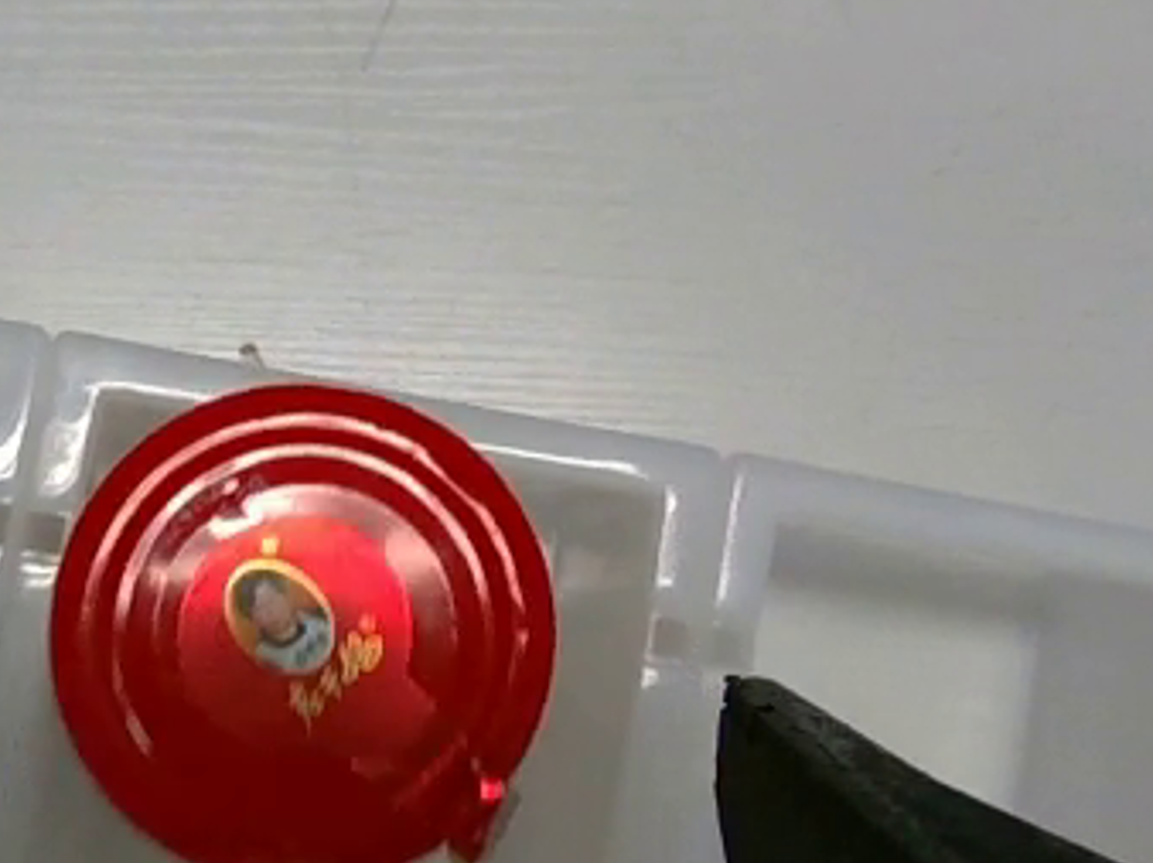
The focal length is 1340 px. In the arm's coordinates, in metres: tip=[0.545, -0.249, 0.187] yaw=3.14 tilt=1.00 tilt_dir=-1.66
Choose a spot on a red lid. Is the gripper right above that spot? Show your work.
Red lid: at (301, 625)
Spot straight below the gripper: (325, 702)
Gap right in the picture ≈ -0.003 m
Gap up in the picture ≈ 0.009 m
Picture right, in the arm's axes = (cos(yaw), sin(yaw)) = (cos(3.14), sin(3.14)) = (-1.000, 0.002)
Picture up, in the arm's axes = (-sin(yaw), cos(yaw)) = (-0.002, -1.000)
Move = gap right × picture right + gap up × picture up = -0.003 × (-1.000, 0.002) + 0.009 × (-0.002, -1.000) = (0.003, -0.009) m
New position = tip + move = (0.545, -0.249) + (0.003, -0.009) = (0.548, -0.258) m
Length of the move = √(0.003² + (-0.009)²) = 0.009 m
Lined up (within 0.02 m)? 0.009 < 0.02, so yes
